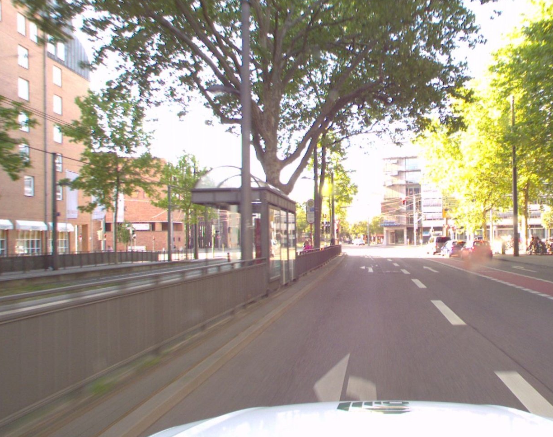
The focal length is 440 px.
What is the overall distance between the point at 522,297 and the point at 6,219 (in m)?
41.6

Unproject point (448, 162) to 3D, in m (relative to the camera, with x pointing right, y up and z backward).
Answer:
(16.94, 5.55, -40.67)

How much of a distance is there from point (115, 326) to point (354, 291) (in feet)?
29.6

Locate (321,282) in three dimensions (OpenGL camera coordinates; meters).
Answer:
(1.71, -2.27, -15.71)

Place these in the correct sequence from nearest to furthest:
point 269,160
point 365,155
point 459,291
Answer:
point 459,291 → point 269,160 → point 365,155

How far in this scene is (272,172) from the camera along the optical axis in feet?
55.2

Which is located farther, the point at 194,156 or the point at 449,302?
the point at 194,156

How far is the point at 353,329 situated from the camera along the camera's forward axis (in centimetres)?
734

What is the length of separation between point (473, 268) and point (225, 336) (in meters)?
18.6

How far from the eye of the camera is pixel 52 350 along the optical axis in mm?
3799

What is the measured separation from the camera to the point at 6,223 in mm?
40979

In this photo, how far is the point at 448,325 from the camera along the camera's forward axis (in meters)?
7.20

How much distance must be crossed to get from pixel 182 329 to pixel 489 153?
3608cm

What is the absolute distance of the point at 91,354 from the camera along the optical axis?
169 inches

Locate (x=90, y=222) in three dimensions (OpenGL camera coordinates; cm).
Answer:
(-1611, -43, -4389)

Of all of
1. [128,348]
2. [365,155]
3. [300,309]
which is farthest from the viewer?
[365,155]

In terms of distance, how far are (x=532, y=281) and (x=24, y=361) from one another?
15.4 m

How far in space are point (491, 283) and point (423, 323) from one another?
320 inches

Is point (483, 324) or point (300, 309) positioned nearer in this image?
point (483, 324)

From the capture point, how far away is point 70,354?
4.07 meters

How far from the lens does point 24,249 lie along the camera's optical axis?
43.3 metres

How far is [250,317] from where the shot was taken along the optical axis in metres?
8.30

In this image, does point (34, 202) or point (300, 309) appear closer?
point (300, 309)
